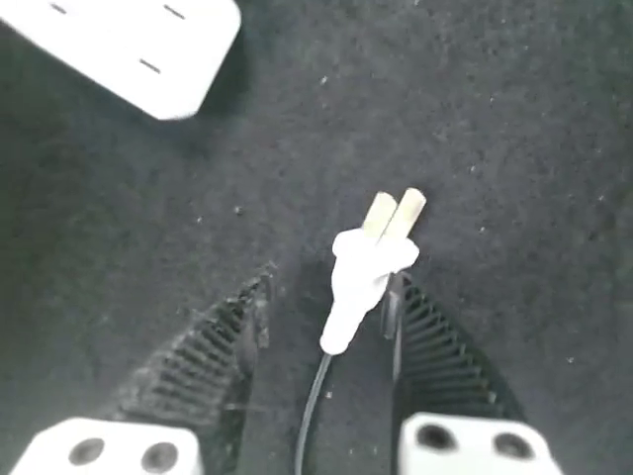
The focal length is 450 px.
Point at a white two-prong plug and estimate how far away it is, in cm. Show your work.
Position in the image: (372, 251)
Endpoints: (334, 242), (387, 283)
Span in the image = √((387 - 334)² + (283 - 242)²) = 67 px
Actual span ≈ 1.8 cm
Depth = focal length × actual span / span in the image = 450 × 1.8 / 67 = 12.1 cm
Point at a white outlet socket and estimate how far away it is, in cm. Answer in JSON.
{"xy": [154, 51], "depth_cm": 9.4}
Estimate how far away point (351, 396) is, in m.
0.142
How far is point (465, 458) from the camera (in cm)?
7.1
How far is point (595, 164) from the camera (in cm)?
12.3
